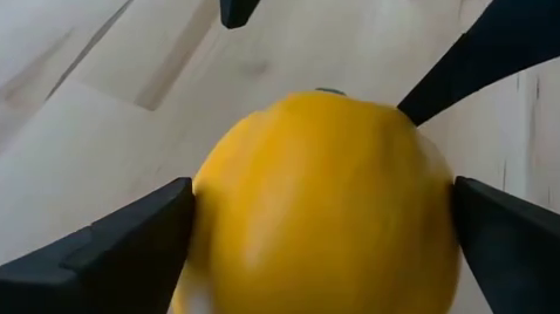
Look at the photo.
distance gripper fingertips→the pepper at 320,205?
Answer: About 1.0 in.
